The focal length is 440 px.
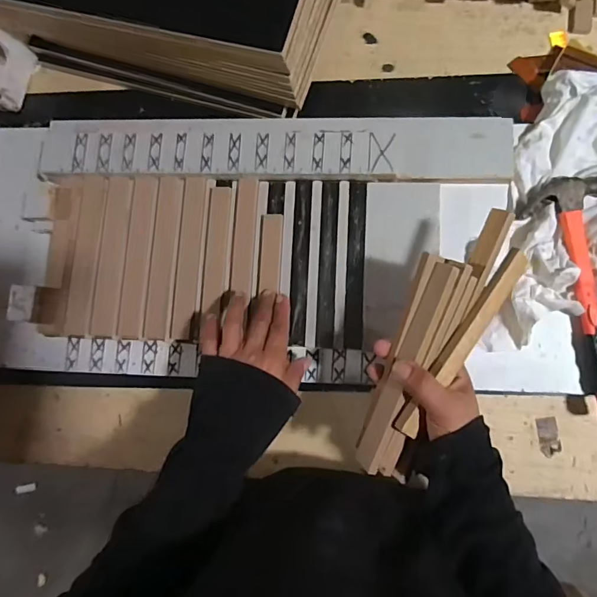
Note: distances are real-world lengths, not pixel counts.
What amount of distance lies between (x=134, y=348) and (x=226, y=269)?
0.462 feet

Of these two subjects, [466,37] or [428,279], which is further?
[466,37]

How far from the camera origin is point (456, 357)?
361 millimetres

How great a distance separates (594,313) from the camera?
420mm

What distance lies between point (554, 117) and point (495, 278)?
0.754ft

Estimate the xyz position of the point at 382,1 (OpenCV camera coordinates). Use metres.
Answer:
(0.108, -0.383, 0.522)

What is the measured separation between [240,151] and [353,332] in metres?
0.237

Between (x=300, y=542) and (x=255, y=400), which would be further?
(x=255, y=400)

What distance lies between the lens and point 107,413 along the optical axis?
21.99 inches

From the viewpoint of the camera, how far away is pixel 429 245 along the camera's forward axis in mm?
458

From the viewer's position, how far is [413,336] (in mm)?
374

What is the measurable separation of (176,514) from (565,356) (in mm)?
391

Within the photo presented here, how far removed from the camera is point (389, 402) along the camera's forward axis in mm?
372

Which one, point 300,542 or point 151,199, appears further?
point 151,199

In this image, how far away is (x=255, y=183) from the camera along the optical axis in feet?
1.633

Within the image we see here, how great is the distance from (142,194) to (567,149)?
1.569ft

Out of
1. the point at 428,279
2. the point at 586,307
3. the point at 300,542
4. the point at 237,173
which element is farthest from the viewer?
the point at 237,173

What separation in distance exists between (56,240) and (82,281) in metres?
0.065

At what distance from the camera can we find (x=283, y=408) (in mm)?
415

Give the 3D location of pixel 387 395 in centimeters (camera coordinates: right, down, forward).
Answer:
(7.7, 8.1, 37.6)

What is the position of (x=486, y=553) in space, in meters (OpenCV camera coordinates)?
(0.139, 0.185, 0.326)

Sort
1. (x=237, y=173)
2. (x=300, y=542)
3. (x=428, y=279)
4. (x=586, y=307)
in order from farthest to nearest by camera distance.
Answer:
(x=237, y=173) → (x=586, y=307) → (x=428, y=279) → (x=300, y=542)

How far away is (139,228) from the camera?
52.3 cm
